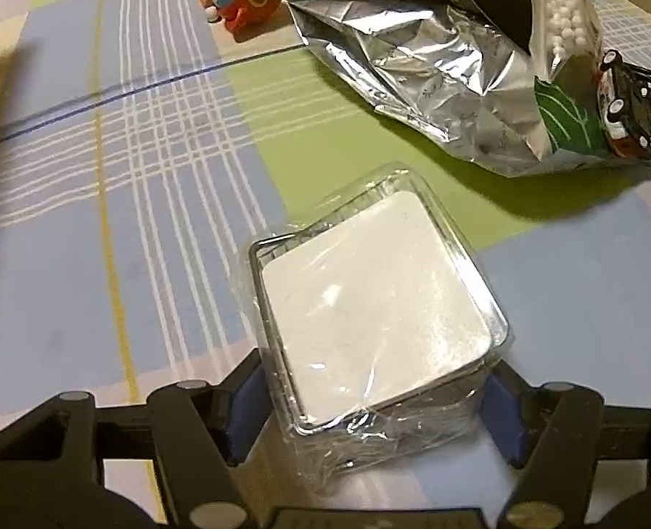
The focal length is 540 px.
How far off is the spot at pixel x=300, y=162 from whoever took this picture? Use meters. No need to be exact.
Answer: about 0.24 m
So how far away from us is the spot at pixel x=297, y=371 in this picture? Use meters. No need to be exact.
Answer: about 0.14 m
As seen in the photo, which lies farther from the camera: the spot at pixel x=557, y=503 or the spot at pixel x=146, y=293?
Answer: the spot at pixel x=146, y=293
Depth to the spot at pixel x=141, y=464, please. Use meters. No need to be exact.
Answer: about 0.16 m
